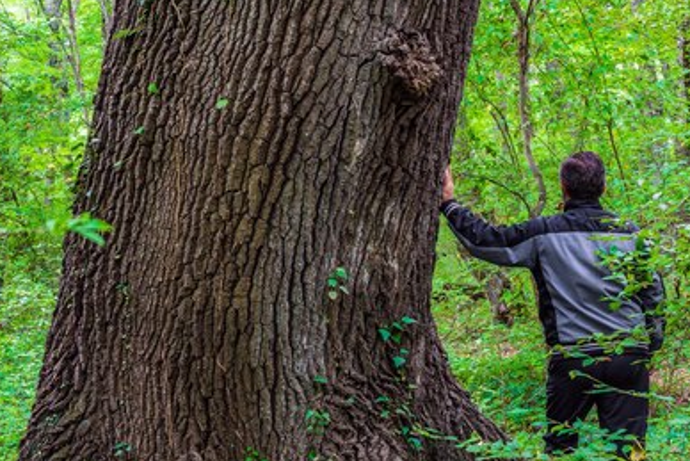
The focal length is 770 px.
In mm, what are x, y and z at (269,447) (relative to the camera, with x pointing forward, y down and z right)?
(3630, 1029, -359)

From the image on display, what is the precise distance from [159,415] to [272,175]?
130cm

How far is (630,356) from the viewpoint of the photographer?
4.17 metres

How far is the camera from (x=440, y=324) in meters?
9.83

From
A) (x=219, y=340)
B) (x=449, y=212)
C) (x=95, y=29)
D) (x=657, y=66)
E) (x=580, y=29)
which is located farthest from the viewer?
(x=95, y=29)

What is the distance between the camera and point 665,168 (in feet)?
16.7

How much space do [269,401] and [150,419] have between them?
61 cm

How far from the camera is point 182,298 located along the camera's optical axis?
3653 mm

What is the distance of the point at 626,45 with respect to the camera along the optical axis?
8.25 metres

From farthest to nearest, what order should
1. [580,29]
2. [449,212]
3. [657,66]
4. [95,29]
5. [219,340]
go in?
[95,29] > [657,66] > [580,29] > [449,212] > [219,340]

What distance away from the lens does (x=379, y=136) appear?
12.3 feet

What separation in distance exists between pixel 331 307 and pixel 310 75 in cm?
110

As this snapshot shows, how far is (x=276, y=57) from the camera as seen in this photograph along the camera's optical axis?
354 cm

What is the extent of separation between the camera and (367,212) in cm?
380

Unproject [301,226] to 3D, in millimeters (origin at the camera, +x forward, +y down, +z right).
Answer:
(3633, -16, -207)

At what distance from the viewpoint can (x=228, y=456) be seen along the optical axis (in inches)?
143

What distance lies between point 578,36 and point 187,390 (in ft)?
17.2

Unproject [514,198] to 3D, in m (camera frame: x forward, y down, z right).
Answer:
(7.81, -0.31, 1.65)

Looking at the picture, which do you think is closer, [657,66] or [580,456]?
[580,456]

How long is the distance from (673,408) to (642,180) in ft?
5.67

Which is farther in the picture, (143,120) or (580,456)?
(143,120)

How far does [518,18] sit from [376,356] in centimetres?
431

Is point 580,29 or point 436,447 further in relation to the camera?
point 580,29
